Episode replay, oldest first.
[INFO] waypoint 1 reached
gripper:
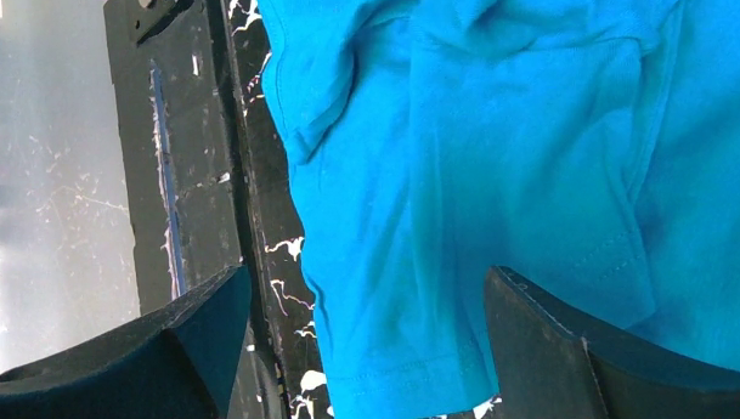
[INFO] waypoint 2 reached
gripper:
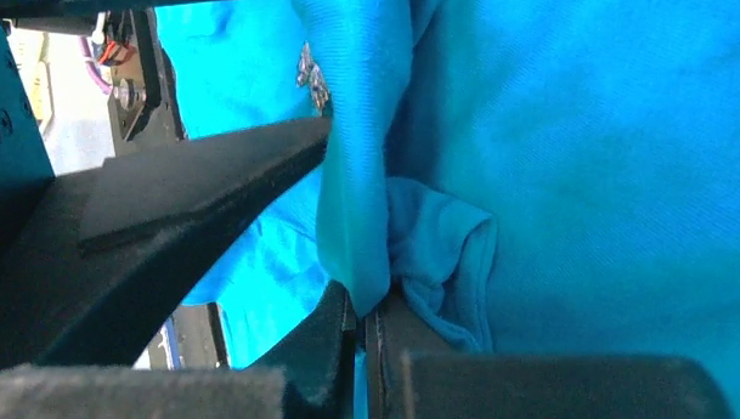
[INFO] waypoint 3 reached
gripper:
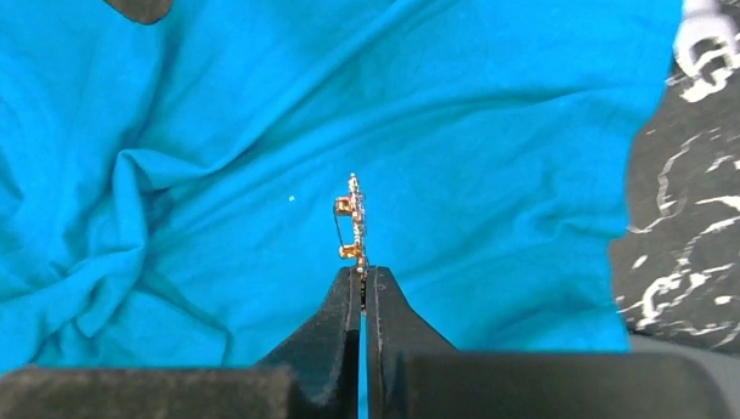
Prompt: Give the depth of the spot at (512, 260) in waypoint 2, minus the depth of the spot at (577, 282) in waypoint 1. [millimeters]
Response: -42 mm.

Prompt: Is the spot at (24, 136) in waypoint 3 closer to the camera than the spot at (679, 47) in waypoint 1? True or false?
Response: False.

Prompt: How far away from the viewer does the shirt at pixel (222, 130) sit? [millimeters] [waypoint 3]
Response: Approximately 339 mm.

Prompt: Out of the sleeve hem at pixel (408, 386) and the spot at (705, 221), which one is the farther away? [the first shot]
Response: The sleeve hem at pixel (408, 386).

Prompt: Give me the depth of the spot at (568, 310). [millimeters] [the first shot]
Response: Approximately 104 mm.

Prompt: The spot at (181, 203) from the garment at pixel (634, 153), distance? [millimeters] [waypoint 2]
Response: Approximately 87 mm.

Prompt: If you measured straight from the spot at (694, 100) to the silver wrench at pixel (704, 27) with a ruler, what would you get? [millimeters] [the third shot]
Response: Approximately 50 mm.

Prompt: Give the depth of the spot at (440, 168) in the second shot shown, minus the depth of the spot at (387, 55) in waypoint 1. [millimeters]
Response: -87 mm.

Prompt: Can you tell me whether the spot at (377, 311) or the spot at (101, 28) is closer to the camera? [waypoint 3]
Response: The spot at (377, 311).

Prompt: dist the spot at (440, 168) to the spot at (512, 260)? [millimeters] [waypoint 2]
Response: Approximately 27 mm.

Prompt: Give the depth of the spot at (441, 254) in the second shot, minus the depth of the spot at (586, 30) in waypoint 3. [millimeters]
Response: -226 mm.

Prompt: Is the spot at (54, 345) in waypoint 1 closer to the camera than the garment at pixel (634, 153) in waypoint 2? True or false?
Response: False.

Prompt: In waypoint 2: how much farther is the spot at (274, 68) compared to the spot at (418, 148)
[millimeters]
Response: Approximately 62 mm.

